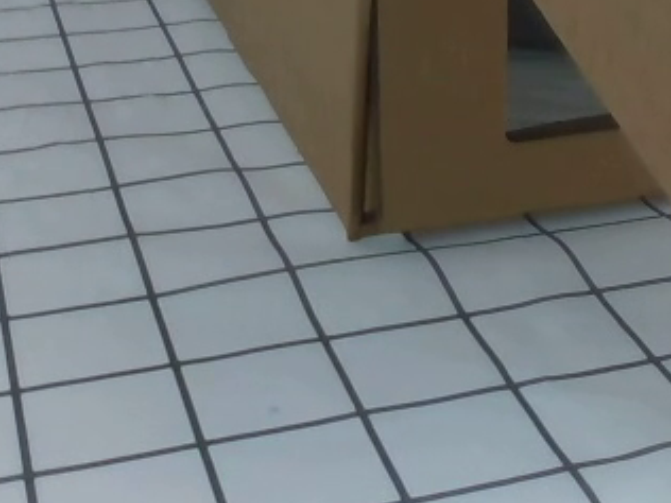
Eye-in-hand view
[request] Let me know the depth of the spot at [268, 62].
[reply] Approx. 53.0 centimetres
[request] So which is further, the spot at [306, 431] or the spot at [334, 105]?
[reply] The spot at [334, 105]
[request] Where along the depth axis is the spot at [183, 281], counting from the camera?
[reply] Approx. 42.9 centimetres
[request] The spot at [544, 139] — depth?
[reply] Approx. 44.5 centimetres
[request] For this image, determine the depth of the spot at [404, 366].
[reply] Approx. 39.2 centimetres
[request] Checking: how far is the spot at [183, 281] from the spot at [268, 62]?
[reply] Approx. 13.6 centimetres
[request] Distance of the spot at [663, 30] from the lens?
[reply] Approx. 25.3 centimetres
